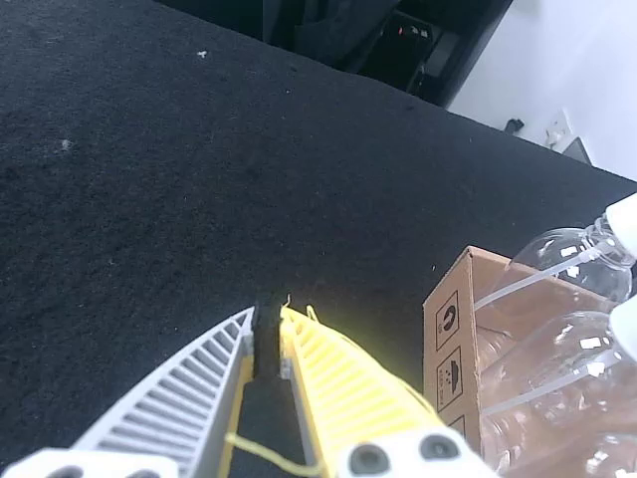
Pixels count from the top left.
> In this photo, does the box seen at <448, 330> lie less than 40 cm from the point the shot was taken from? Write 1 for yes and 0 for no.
1
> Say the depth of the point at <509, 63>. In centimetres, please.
181.7
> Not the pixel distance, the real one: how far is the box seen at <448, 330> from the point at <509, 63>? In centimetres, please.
190.3
